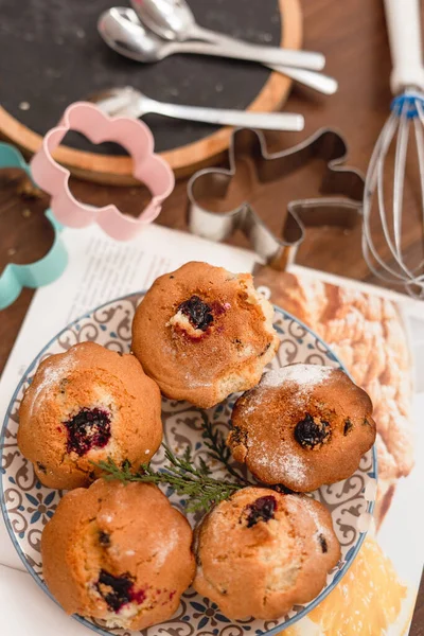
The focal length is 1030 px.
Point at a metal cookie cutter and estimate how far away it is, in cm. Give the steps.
Pixel: (270, 171)
Opposite edges: (190, 211), (361, 177)
Size in the image = sqrt((361 - 190)**2 + (211 - 177)**2) = 174 px
True size ~ 9.9 cm
Distance = focal length * true size / size in the image = 1030 * 9.9 / 174 = 58.6 cm
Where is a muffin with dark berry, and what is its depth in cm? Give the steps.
Pixel: (118, 554)
Opposite edges: (50, 520), (186, 587)
Size in the image = sqrt((186 - 50)**2 + (587 - 520)**2) = 152 px
True size ~ 6.8 cm
Distance = focal length * true size / size in the image = 1030 * 6.8 / 152 = 46.1 cm
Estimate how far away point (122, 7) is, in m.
0.62
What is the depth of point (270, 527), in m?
0.47
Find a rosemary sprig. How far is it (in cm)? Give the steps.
Pixel: (176, 479)
Opposite edges: (91, 462), (241, 488)
Size in the image = sqrt((241 - 91)**2 + (488 - 462)**2) = 152 px
True size ~ 7.2 cm
Distance = focal length * true size / size in the image = 1030 * 7.2 / 152 = 48.8 cm
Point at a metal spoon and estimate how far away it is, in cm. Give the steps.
Pixel: (161, 49)
Opposite edges: (98, 28), (322, 66)
Size in the image = sqrt((322 - 98)**2 + (66 - 28)**2) = 227 px
True size ~ 13.3 cm
Distance = focal length * true size / size in the image = 1030 * 13.3 / 227 = 60.3 cm
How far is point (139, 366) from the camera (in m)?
0.50
